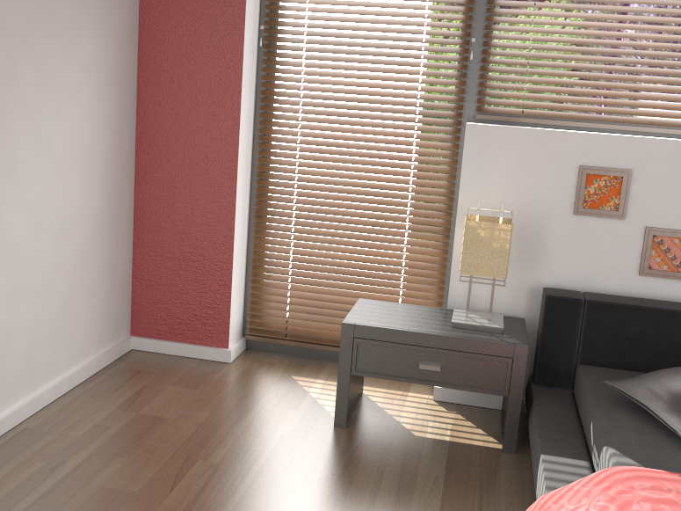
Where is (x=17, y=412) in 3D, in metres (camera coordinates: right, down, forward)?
(-1.18, 0.57, 2.85)

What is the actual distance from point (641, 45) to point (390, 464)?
201cm

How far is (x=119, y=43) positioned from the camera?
3329 millimetres

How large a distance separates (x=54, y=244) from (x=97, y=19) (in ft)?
3.04

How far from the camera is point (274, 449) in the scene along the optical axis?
2828 mm

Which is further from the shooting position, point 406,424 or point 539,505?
point 406,424

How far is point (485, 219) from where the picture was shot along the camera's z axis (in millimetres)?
3129

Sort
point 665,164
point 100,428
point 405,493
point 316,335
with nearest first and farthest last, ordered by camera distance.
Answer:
point 405,493 → point 100,428 → point 665,164 → point 316,335

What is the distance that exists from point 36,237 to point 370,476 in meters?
1.49

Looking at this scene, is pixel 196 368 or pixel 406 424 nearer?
pixel 406 424

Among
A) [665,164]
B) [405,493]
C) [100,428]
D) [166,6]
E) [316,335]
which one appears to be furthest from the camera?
[316,335]

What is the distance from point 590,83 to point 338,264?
1377 millimetres

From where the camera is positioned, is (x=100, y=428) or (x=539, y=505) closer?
(x=539, y=505)

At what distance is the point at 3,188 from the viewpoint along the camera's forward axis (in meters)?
2.65

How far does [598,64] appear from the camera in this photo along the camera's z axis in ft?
11.1

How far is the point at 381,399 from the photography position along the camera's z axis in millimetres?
3378

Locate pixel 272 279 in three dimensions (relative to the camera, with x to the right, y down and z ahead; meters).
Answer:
(-0.33, 0.11, 3.77)

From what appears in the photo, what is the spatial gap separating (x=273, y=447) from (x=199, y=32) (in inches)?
71.8

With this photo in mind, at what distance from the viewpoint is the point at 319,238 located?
3697 millimetres

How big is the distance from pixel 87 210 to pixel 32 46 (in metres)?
0.75

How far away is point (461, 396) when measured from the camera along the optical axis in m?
3.39

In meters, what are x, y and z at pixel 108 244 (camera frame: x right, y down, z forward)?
(-1.03, -0.05, 3.45)

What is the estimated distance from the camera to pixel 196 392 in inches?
130
